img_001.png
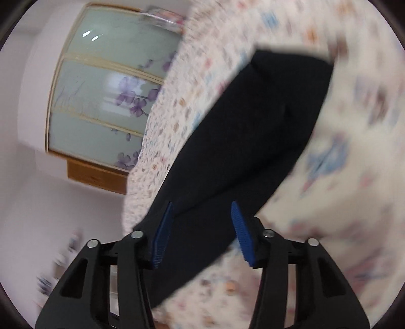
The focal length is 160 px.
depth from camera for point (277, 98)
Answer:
15.8 cm
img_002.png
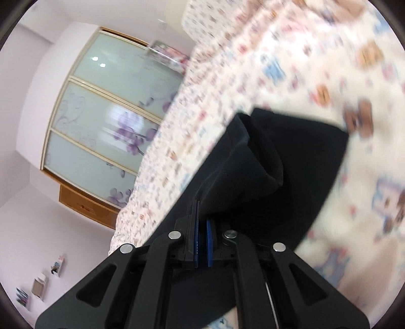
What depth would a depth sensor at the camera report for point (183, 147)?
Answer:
44.7 cm
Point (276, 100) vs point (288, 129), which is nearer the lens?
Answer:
Point (288, 129)
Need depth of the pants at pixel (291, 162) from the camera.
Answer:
12.5 cm
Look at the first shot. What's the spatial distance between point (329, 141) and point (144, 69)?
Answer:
224.6 cm
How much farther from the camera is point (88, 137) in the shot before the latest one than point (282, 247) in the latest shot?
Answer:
189.1 cm
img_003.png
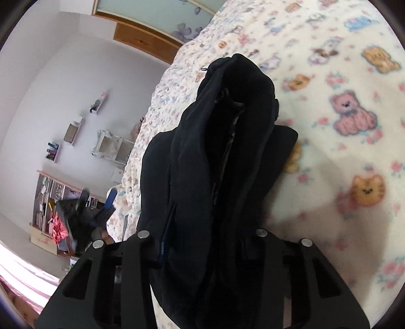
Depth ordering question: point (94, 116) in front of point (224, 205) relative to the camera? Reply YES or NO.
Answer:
NO
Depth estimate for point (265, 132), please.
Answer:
9.5 cm
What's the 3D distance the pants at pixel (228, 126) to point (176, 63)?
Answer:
100.9 cm
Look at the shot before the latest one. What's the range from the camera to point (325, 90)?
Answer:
10.3 cm
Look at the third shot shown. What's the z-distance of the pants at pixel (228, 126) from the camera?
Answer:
10.4 cm
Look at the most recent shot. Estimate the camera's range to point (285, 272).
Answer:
4.8 cm
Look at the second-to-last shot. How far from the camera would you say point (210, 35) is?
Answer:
64.1 cm
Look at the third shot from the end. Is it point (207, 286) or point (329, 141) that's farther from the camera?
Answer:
Point (207, 286)
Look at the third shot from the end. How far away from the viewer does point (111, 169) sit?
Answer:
236.5 cm
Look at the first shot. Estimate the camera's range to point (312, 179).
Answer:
11.5 cm
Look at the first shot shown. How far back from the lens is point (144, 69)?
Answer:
172.4 cm
